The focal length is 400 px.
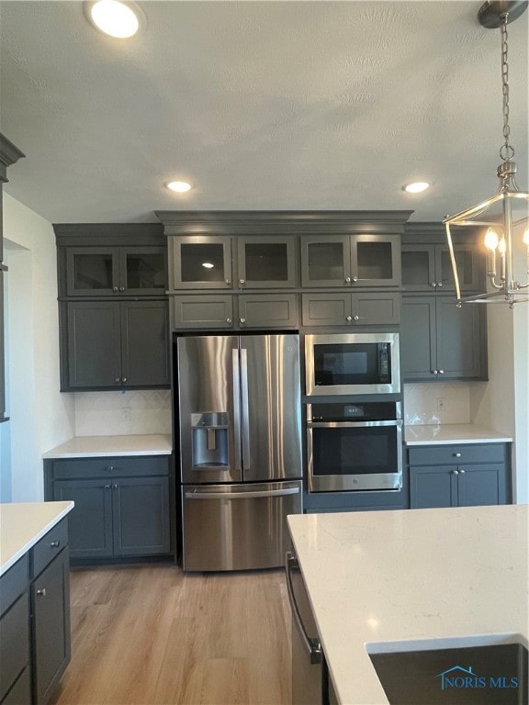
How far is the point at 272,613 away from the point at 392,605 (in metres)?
1.69

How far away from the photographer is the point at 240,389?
2.79 meters

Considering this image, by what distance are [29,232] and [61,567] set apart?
2.11 metres

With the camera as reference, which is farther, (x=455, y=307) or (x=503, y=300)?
(x=455, y=307)

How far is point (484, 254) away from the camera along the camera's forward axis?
327 centimetres

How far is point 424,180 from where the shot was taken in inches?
92.3

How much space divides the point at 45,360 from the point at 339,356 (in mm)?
2141

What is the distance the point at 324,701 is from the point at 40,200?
2.90 metres

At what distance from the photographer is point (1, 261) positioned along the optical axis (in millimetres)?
1858

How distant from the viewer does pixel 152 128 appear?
1.72m

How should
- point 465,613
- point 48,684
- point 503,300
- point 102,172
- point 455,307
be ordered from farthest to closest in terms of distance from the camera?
point 455,307, point 102,172, point 48,684, point 503,300, point 465,613

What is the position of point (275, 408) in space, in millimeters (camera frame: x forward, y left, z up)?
(2824, -82, -396)

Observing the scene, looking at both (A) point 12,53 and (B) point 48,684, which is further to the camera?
(B) point 48,684

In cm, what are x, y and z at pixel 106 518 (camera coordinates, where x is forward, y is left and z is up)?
(286, 115, -120)

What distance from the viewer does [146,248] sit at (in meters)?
3.10

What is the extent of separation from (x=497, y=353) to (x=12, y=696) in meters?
3.54

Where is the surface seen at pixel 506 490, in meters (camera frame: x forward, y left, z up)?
(3.04, -1.86, -1.06)

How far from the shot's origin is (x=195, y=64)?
53.2 inches

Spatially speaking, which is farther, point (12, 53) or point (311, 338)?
point (311, 338)

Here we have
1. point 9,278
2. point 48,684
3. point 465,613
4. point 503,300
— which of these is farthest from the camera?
point 9,278

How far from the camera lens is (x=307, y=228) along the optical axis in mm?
2943

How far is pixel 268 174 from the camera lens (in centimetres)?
223

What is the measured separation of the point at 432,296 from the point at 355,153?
1.66 metres
